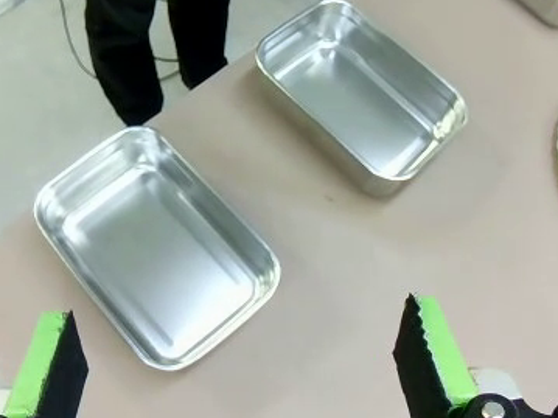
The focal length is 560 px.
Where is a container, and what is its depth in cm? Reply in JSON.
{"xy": [362, 98], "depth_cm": 54.5}
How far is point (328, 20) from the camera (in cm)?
54.7
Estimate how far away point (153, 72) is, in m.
1.295
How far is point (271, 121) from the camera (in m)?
0.537
